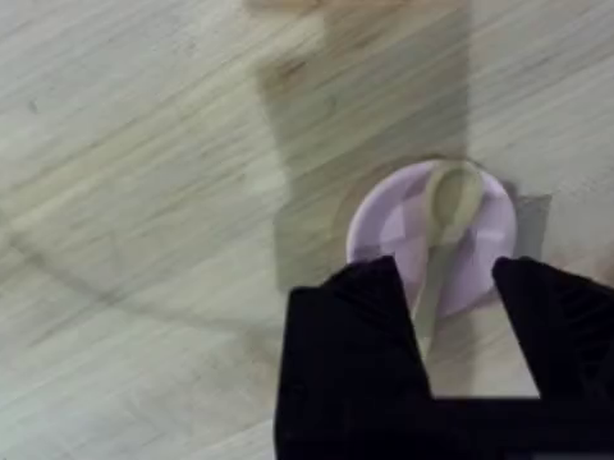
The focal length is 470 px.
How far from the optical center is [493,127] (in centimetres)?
20.0

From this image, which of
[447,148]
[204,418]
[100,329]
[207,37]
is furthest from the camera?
[204,418]

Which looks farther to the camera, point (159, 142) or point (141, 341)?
point (141, 341)

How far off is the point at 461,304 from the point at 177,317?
13.7cm

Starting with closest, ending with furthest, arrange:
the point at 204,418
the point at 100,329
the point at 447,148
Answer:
the point at 447,148 < the point at 100,329 < the point at 204,418

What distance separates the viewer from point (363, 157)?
20.2 centimetres

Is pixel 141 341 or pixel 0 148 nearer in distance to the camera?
pixel 0 148

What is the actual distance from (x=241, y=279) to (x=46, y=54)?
4.61 inches

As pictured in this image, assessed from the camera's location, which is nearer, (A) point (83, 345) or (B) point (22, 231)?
(B) point (22, 231)

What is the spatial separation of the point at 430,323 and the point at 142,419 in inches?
6.21

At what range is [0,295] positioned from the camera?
217mm

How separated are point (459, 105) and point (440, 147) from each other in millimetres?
19

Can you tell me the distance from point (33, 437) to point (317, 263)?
0.570ft

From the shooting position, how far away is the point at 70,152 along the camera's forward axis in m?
0.19

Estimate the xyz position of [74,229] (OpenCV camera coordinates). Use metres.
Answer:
(-0.099, 0.000, 0.207)

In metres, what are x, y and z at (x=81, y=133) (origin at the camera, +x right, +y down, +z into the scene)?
(-0.089, -0.038, 0.192)

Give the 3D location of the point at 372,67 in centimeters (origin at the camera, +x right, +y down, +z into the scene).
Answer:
(2.7, -6.6, 18.8)

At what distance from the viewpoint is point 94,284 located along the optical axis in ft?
0.71

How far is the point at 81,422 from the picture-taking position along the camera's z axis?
24.8cm

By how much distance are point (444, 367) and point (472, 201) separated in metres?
0.10

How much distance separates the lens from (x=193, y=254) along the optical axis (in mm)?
215

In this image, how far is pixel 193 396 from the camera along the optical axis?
246 mm

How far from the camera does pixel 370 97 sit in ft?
0.63
